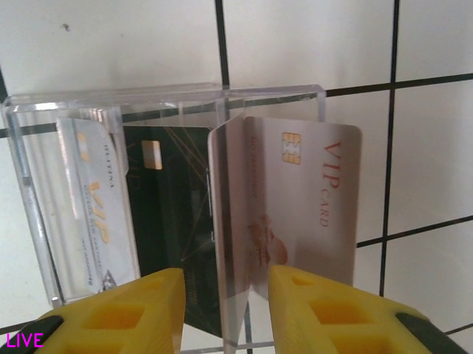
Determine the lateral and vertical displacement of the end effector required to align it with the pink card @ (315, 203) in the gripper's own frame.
right 0.031 meters and up 0.013 meters
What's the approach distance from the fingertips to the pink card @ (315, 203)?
0.024 meters
